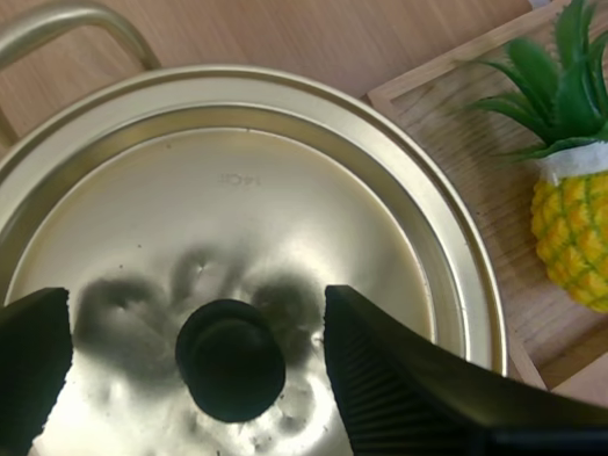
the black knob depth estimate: 11 centimetres
